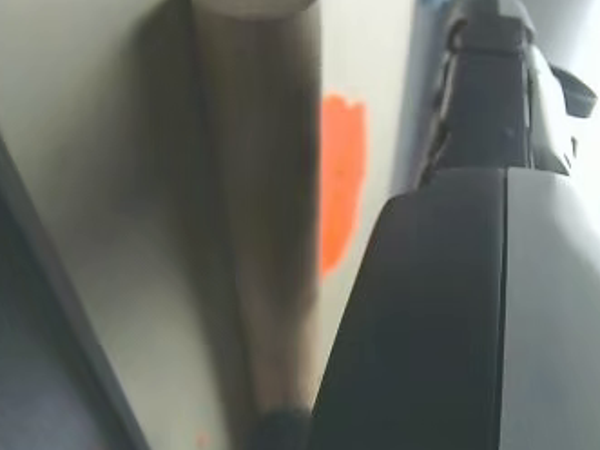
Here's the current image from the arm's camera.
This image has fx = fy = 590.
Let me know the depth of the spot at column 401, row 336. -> 0.062 metres
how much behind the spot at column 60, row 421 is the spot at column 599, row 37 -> 0.223 metres
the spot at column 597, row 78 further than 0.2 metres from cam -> yep
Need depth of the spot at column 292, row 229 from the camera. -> 0.157 metres
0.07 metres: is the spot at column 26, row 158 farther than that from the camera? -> yep
